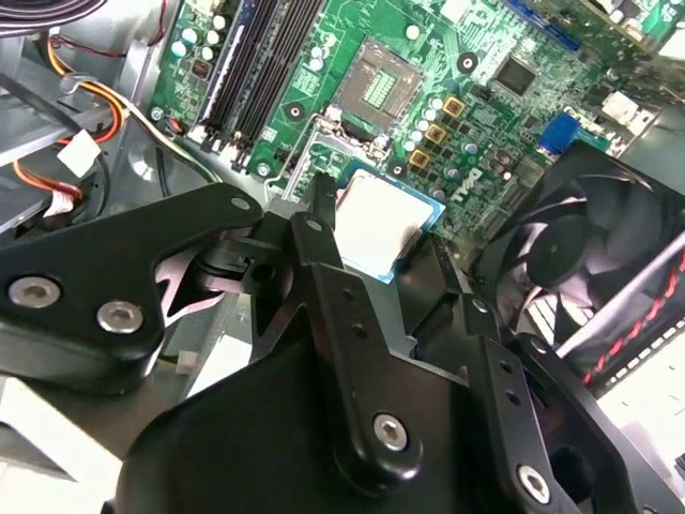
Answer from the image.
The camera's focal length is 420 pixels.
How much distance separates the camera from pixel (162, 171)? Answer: roughly 28.6 cm
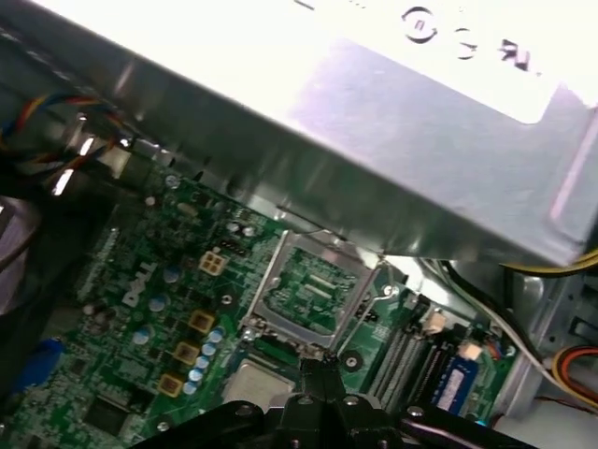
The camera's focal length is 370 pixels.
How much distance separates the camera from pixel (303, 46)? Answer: roughly 6.2 cm
